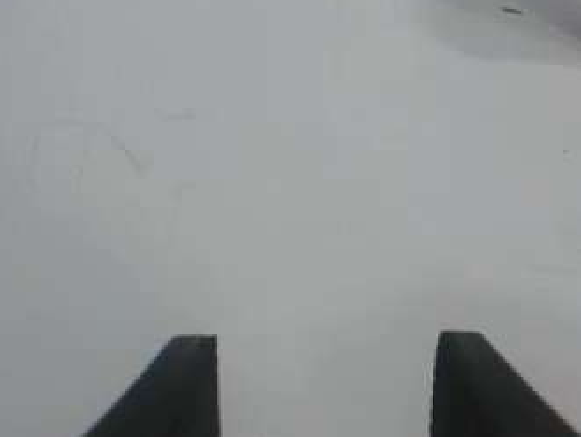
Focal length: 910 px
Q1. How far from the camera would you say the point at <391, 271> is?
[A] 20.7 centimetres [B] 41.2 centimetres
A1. B

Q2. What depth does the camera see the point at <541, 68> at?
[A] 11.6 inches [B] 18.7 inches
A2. B

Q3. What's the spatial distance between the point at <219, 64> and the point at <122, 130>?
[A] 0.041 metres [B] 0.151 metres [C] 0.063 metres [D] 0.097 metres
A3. C

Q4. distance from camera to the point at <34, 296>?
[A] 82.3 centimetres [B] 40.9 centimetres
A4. B

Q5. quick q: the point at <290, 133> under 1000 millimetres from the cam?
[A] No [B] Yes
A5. B

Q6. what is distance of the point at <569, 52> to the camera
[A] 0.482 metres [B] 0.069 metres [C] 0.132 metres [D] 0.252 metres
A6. A

